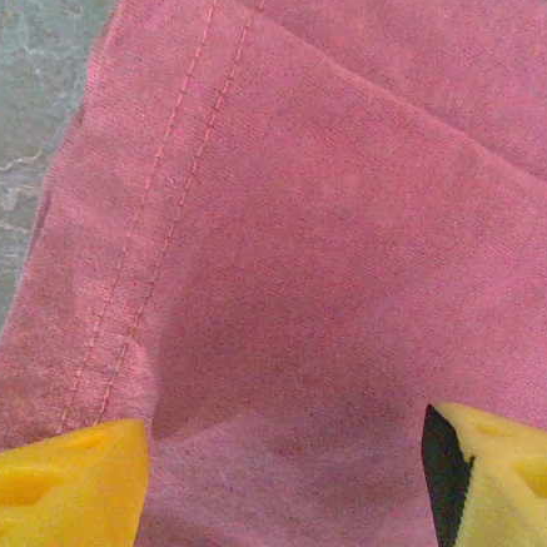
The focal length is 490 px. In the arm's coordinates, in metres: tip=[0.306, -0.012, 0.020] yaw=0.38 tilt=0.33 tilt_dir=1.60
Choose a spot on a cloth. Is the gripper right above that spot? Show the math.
Cloth: at (363, 184)
Going straight down, the gripper lands at: (279, 406)
Error right in the picture ≈ 0.017 m
Error up in the picture ≈ 0.046 m
Picture right, in the arm's axes = (cos(yaw), sin(yaw)) = (cos(0.38), sin(0.38)) = (0.929, 0.371)
Picture up, in the arm's axes = (-sin(yaw), cos(yaw)) = (-0.371, 0.929)
Move = error right · picture right + error up · picture up = 0.017 · (0.929, 0.371) + 0.046 · (-0.371, 0.929) = (-0.001, 0.049) m
Goal = tip + move = (0.306, -0.012) + (-0.001, 0.049) = (0.305, 0.037) m
Length of the move = √((-0.001)² + 0.049²) = 0.049 m
Lined up (within 0.02 m)? 0.049 ≥ 0.02, so no
